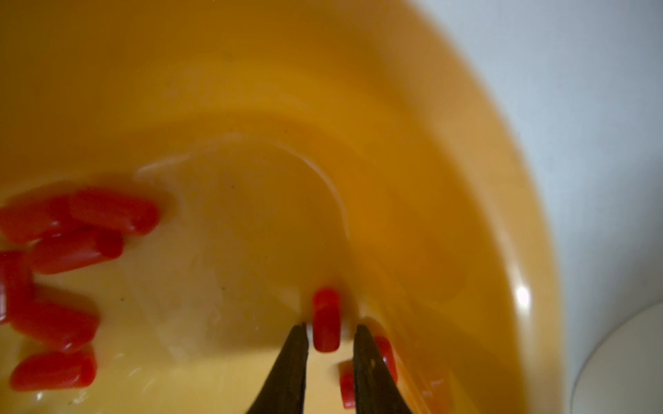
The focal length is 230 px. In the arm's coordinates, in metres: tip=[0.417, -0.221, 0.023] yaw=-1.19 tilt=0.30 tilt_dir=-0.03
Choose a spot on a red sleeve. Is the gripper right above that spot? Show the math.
Red sleeve: pixel (326, 311)
Spot straight below the gripper: (331, 336)
Offset right in the picture: about -0.002 m
Offset up in the picture: about 0.013 m
Picture right, in the arm's axes = (cos(yaw), sin(yaw)) = (cos(-1.19), sin(-1.19)) = (0.372, -0.928)
Picture up, in the arm's axes = (-sin(yaw), cos(yaw)) = (0.928, 0.372)
Move = offset right * picture right + offset up * picture up = -0.002 * (0.372, -0.928) + 0.013 * (0.928, 0.372) = (0.011, 0.007) m
Goal = tip + move = (0.417, -0.221) + (0.011, 0.007) = (0.428, -0.214) m
Length of the move = sqrt(0.011^2 + 0.007^2) = 0.013 m
Lined up (within 0.02 m)? 0.013 < 0.02, so yes
